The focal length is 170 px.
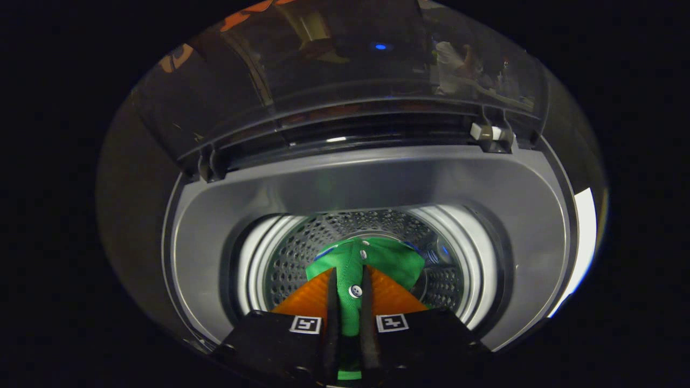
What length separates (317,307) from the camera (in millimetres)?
85

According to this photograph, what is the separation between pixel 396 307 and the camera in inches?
3.27

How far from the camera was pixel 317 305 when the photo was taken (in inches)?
3.45
